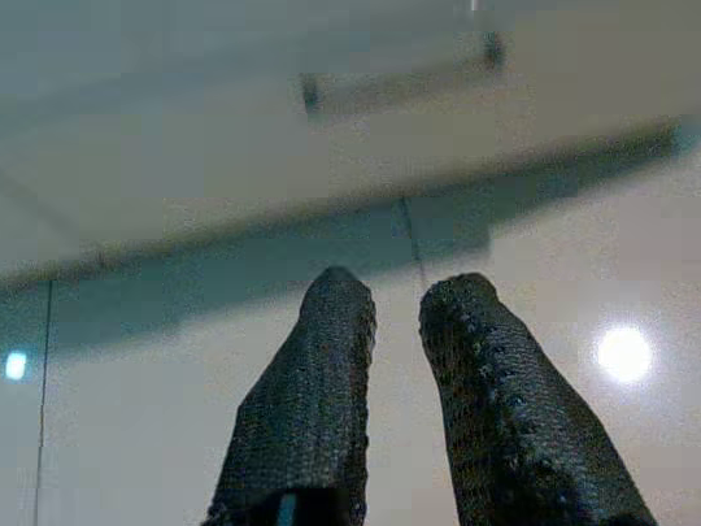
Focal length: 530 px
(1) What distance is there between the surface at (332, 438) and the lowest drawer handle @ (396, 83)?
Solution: ~50 cm
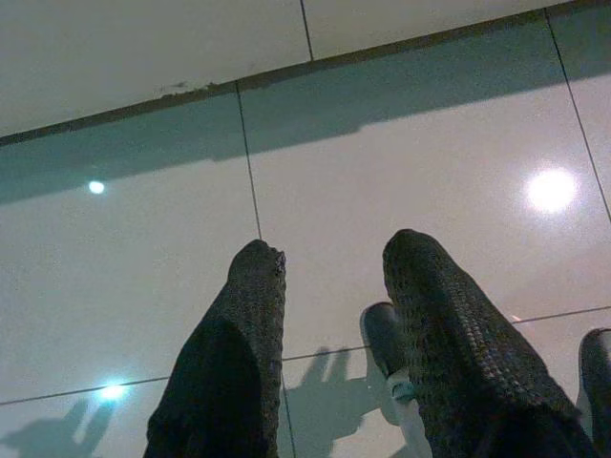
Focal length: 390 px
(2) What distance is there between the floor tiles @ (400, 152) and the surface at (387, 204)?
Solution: ~9 cm
